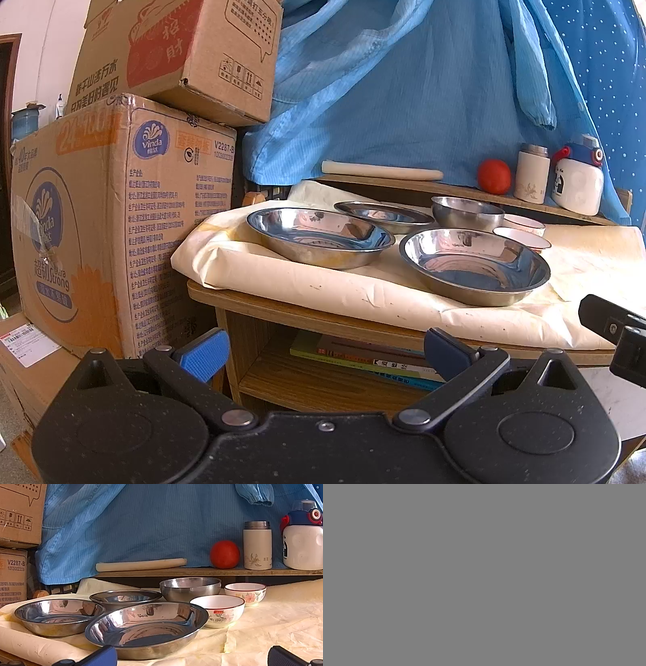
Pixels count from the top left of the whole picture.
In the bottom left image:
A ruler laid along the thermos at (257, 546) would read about 109mm.
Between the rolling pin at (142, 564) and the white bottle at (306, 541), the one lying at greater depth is the rolling pin.
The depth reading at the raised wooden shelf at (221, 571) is 528mm.
